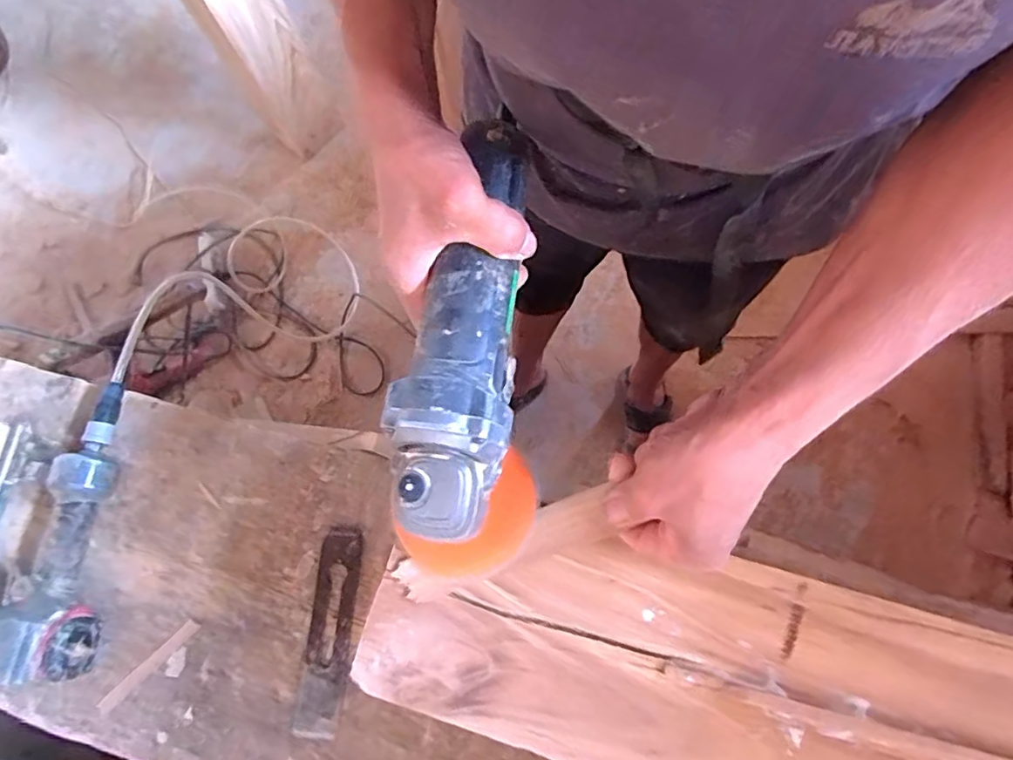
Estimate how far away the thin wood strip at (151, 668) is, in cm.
51.2
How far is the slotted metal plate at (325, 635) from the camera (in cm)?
51.2
